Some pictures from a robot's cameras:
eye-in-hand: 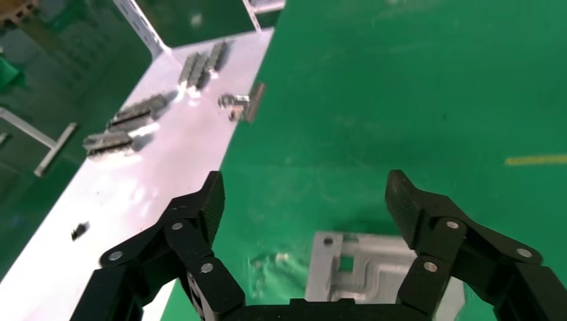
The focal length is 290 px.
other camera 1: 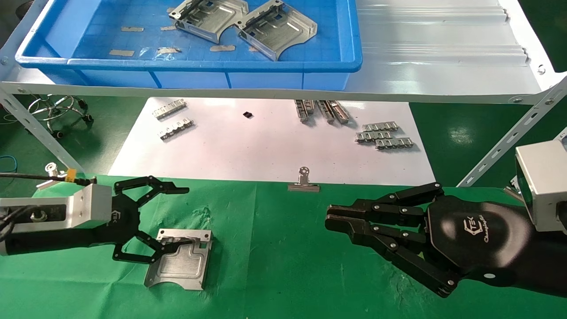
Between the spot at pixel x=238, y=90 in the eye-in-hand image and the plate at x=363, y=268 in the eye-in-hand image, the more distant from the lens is the spot at pixel x=238, y=90 in the eye-in-hand image.
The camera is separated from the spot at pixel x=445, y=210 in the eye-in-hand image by 12 cm.
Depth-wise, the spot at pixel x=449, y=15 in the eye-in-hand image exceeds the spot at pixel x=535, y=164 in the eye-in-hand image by 15 cm.
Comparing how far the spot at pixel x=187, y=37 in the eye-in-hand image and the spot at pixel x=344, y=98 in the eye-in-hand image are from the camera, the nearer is the spot at pixel x=344, y=98 in the eye-in-hand image.
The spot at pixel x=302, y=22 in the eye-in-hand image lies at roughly 50 cm from the camera.
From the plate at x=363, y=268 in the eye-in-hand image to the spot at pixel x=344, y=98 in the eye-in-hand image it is 21 cm.
